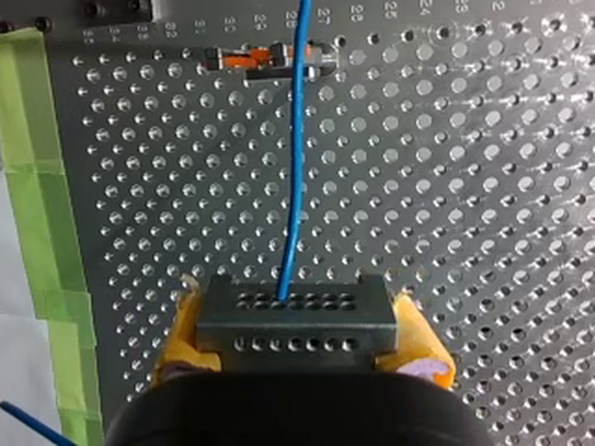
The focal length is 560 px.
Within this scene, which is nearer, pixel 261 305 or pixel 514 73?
pixel 261 305

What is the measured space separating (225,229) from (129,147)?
0.290ft

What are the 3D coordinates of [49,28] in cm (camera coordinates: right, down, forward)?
(-16.8, -13.1, 38.2)

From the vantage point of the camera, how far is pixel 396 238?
1.215ft

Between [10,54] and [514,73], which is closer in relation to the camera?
[514,73]

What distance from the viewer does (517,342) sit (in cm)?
37.2

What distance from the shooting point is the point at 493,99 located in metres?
0.337

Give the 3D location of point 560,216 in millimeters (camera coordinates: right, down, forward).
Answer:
(161, -4, 349)

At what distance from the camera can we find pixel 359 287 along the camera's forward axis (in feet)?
0.416

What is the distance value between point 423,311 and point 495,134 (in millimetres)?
124

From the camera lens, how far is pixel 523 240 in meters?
0.355

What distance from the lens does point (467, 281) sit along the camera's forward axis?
0.368 m

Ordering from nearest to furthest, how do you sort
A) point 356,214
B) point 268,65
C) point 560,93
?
1. point 268,65
2. point 560,93
3. point 356,214

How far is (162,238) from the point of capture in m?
0.406

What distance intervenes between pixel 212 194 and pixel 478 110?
0.593 ft

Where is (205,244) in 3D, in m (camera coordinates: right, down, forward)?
(-0.066, 0.015, 0.399)

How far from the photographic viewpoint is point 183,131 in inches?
15.09

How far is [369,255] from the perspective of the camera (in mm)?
377

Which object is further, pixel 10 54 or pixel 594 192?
pixel 10 54

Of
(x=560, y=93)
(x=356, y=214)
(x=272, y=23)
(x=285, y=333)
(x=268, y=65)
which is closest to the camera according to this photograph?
(x=285, y=333)

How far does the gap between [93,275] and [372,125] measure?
238mm

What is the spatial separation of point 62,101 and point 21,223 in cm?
10.4

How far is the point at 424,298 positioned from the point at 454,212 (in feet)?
0.203
